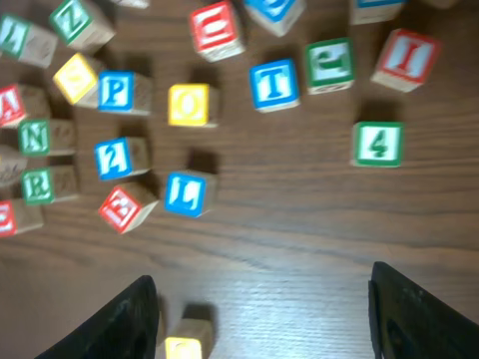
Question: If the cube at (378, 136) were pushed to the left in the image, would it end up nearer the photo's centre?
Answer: yes

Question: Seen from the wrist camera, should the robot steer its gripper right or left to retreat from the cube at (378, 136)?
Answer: left

